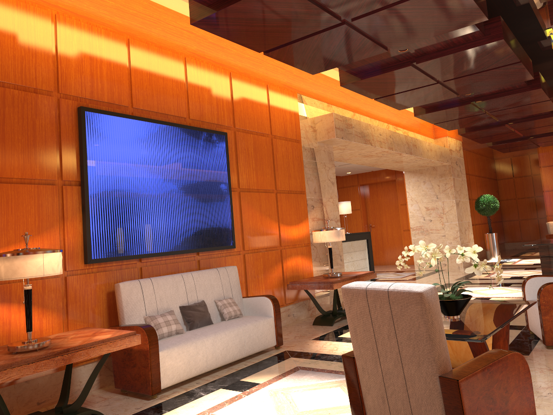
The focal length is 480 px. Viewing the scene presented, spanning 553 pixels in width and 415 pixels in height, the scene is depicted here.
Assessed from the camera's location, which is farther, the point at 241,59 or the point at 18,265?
the point at 241,59

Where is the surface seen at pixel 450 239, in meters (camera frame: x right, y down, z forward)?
(4.60, 1.34, 12.64)

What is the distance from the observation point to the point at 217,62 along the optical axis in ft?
20.3

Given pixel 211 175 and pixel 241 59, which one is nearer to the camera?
pixel 211 175

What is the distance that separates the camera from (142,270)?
481 centimetres

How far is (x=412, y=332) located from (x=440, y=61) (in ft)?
15.8

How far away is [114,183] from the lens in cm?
462

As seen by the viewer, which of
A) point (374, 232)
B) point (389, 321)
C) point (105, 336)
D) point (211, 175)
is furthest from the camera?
point (374, 232)

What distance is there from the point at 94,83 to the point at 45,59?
50 centimetres

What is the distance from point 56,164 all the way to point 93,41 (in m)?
1.31

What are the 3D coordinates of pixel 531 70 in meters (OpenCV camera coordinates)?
(3.83, -1.77, 7.17)

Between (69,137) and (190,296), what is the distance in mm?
1936

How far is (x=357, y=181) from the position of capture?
15791 mm

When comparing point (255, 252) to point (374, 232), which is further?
point (374, 232)

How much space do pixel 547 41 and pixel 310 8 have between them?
588 cm

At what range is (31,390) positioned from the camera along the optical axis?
12.7 feet

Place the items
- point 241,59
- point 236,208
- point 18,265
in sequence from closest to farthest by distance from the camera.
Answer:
point 18,265 → point 236,208 → point 241,59

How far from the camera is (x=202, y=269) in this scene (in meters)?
5.48

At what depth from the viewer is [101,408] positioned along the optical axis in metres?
3.80

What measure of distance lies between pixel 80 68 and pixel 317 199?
4290 mm

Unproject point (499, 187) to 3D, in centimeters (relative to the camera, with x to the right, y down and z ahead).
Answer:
(856, -2, 1835)

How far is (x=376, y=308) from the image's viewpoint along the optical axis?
2.34 metres

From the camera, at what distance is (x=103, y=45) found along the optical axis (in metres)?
4.78
